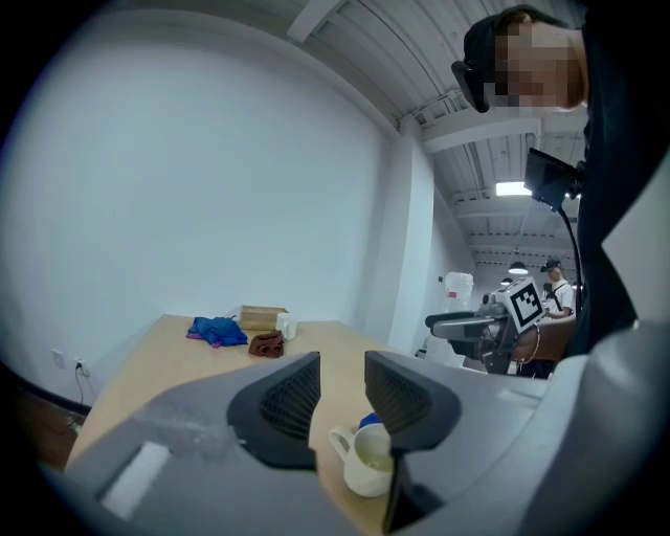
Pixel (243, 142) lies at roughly 618 millimetres from the camera.
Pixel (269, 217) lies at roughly 753 millimetres from the camera.
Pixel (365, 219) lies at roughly 1153 millimetres from the camera.
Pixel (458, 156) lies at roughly 1312 millimetres from the camera.
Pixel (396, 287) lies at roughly 1146 millimetres from the camera.
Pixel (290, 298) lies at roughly 856 millimetres from the camera.
